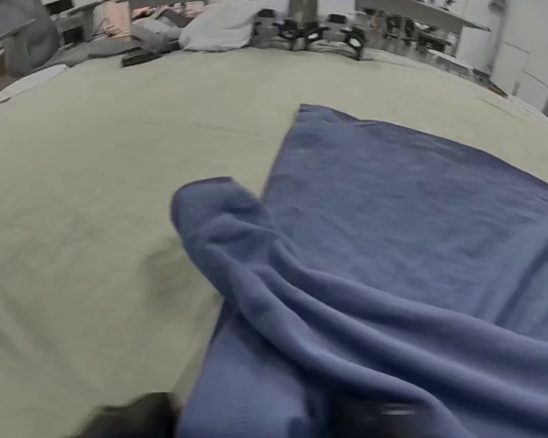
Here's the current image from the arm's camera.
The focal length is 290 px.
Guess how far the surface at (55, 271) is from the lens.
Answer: Maybe 4.4 inches.
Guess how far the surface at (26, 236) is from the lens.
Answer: Maybe 5.0 inches.
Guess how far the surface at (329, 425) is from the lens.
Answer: Maybe 4.0 inches.
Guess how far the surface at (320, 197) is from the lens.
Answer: Maybe 6.5 inches.
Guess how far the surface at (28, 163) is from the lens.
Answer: Maybe 7.4 inches.
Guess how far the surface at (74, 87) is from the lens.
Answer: Maybe 14.3 inches.
